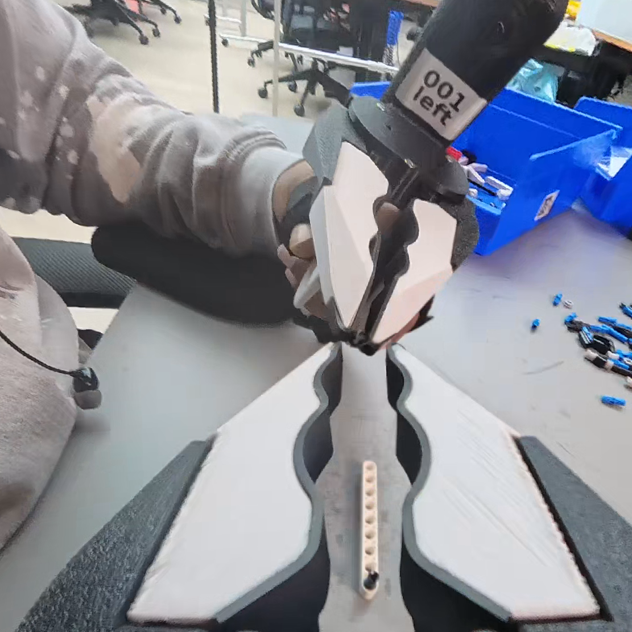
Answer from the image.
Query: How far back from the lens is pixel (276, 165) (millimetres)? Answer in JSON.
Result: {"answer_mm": 329}
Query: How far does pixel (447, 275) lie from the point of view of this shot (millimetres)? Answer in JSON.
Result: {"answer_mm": 196}
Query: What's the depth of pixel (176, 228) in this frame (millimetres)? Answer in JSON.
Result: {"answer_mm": 390}
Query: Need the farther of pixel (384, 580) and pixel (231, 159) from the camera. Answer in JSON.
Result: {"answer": "pixel (231, 159)"}
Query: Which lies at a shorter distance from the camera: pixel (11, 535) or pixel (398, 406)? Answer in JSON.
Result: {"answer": "pixel (398, 406)"}
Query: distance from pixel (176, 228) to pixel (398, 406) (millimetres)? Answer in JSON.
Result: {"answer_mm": 311}
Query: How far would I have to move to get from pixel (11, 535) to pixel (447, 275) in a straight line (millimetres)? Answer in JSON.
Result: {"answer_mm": 214}
